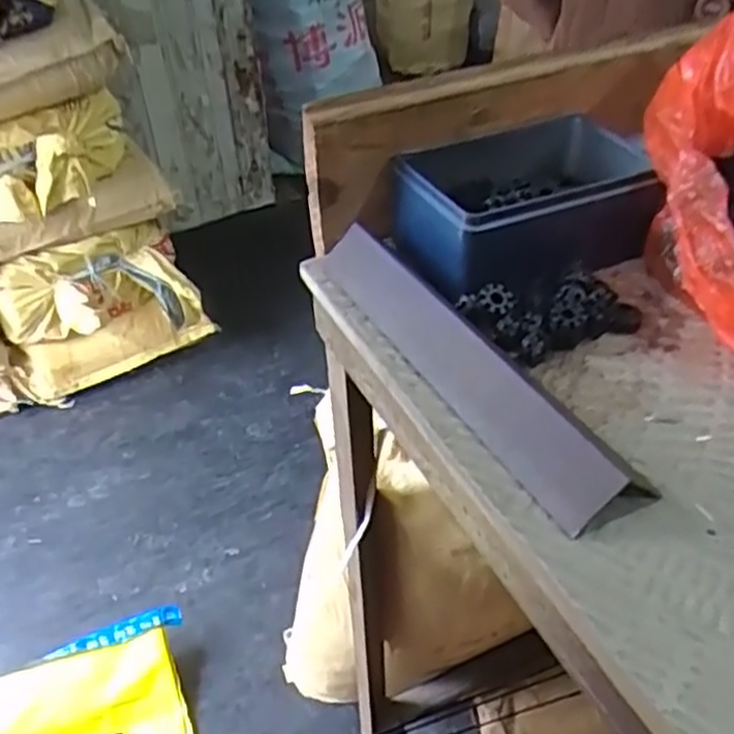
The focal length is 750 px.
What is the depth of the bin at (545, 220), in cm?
47.5
